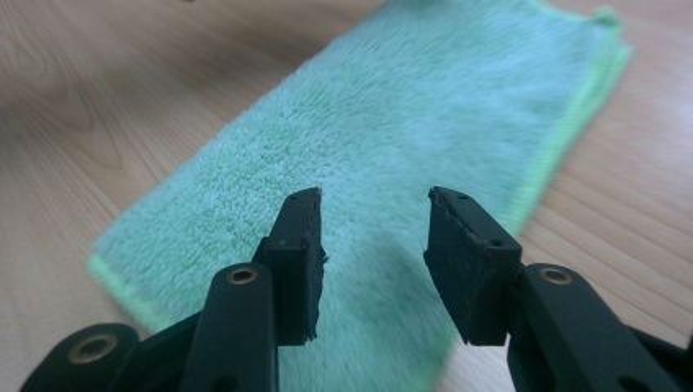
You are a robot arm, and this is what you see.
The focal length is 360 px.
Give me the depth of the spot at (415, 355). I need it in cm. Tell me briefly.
10.6 centimetres from the camera.
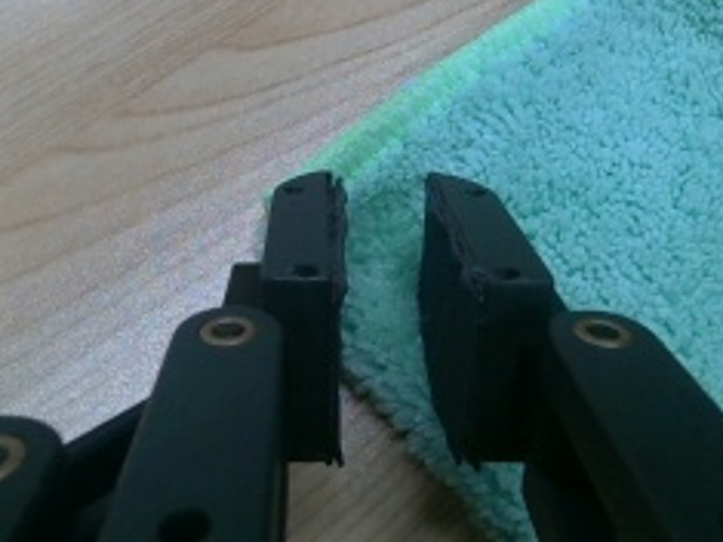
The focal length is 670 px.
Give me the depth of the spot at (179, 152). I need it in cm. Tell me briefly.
12.0 centimetres from the camera.
